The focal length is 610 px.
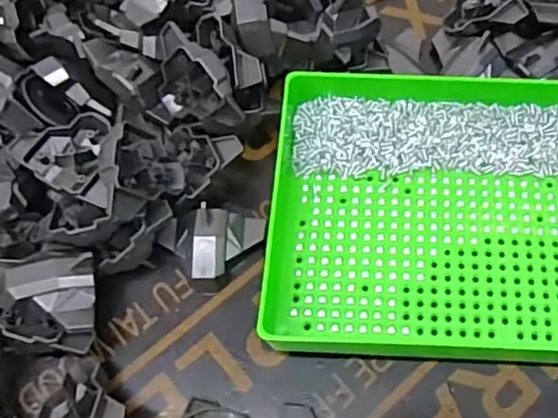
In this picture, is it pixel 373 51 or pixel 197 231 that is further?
pixel 373 51

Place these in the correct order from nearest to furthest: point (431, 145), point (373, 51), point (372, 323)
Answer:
point (372, 323) < point (431, 145) < point (373, 51)

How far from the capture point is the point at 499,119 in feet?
1.075

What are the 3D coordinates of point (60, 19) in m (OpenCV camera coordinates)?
(-0.120, -0.106, 0.364)

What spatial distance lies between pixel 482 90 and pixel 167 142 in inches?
7.11

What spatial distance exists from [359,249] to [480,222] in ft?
0.218

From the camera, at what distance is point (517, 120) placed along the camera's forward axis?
0.326 metres

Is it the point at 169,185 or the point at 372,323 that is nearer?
the point at 372,323

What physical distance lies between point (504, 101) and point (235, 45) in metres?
0.152

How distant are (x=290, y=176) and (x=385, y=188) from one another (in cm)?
5.3

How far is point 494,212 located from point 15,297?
0.241 meters

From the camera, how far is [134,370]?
322 mm

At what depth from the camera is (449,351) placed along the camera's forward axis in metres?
0.292

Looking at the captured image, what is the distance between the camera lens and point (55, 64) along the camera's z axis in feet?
1.138

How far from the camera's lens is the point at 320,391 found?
30.1cm

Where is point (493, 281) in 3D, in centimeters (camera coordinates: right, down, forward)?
(11.0, 3.7, 30.0)

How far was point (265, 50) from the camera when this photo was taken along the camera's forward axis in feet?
1.162

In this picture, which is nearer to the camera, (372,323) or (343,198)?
(372,323)

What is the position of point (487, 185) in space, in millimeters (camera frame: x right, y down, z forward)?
(115, -13, 322)

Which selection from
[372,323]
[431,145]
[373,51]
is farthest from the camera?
[373,51]

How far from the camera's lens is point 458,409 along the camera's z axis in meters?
0.288

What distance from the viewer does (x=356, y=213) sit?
1.069ft

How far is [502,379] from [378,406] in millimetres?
63
